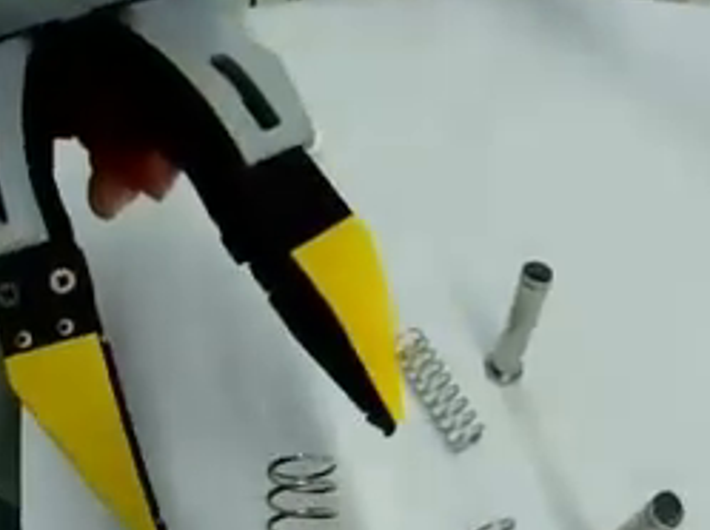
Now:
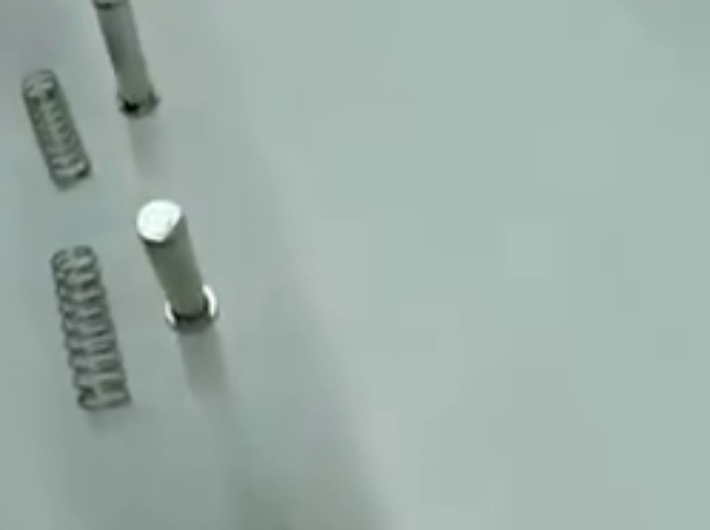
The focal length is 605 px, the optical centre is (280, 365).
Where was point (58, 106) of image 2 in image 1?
[430, 363]
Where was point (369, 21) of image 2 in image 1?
[661, 297]
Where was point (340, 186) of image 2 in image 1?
[680, 456]
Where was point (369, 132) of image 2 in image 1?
[688, 406]
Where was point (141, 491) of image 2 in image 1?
out of view
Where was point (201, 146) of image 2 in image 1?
[570, 418]
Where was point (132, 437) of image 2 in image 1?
out of view
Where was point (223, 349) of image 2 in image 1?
out of view
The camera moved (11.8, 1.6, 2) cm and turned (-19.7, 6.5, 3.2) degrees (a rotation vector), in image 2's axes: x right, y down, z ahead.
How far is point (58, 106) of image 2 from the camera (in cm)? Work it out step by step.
Same point in image 1: (430, 363)
Lens distortion: too large to triangulate
Depth: about 21.0 cm
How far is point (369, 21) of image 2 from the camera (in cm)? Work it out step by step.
Same point in image 1: (661, 297)
Lens distortion: too large to triangulate
Depth: about 22.7 cm
